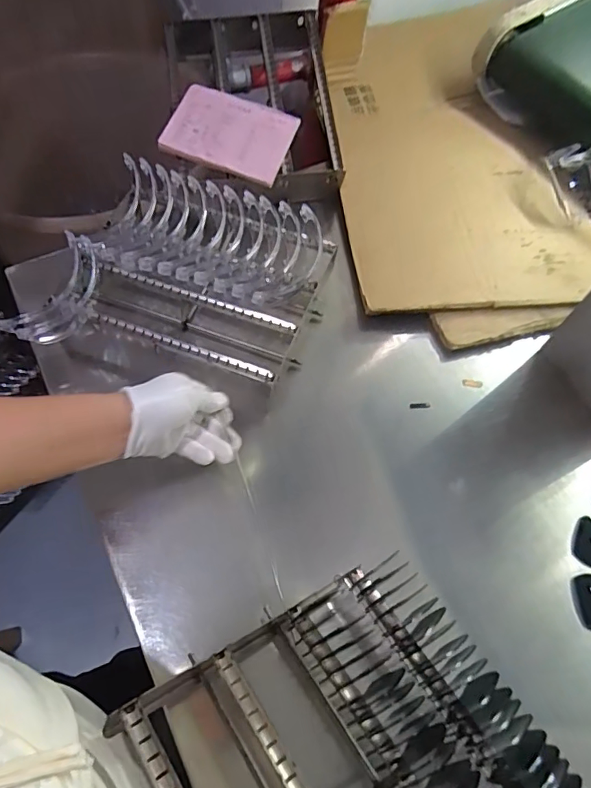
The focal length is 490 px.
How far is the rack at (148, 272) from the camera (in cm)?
63.1
